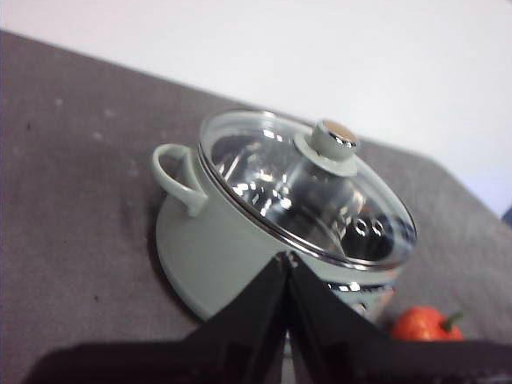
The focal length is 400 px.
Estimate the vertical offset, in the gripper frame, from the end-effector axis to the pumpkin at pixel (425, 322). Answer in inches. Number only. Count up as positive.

-9.1

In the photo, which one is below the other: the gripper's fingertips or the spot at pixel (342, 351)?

the spot at pixel (342, 351)

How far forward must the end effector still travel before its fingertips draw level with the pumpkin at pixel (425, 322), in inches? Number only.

9.9

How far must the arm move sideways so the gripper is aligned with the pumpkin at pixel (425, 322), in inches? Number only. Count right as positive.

6.1

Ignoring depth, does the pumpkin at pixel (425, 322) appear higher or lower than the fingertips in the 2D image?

lower

